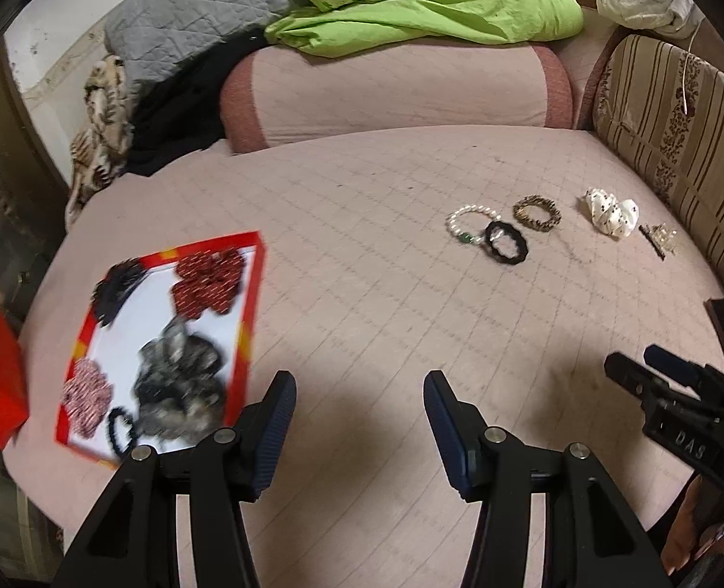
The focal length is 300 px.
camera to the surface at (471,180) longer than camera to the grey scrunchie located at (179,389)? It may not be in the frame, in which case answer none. yes
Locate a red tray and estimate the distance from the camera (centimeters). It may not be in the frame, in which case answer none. (248,314), 26 cm
